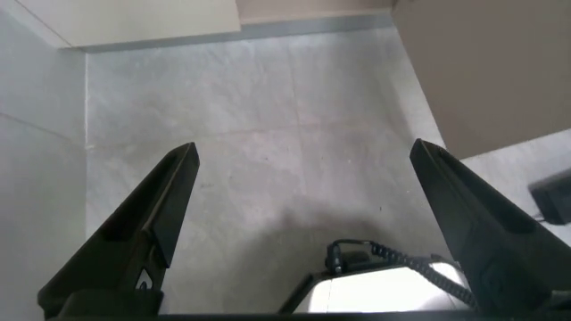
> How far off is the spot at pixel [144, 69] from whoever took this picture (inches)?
30.2 in
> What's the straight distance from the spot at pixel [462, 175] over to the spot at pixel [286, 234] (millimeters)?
639 mm
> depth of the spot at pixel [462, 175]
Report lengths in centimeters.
10.3 cm
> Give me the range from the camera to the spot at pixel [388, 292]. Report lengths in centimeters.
47.1 cm
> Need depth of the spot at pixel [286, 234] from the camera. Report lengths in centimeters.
71.6 cm
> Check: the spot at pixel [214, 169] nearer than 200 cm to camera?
yes
